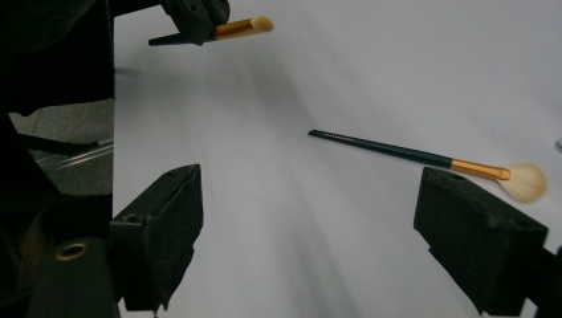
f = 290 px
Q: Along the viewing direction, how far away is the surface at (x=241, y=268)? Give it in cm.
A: 18.5
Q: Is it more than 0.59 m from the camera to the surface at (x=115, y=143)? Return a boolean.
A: False
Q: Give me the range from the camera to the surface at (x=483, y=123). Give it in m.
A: 0.228
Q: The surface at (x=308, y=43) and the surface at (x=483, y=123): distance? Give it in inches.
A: 7.8
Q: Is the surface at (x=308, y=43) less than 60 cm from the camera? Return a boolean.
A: True
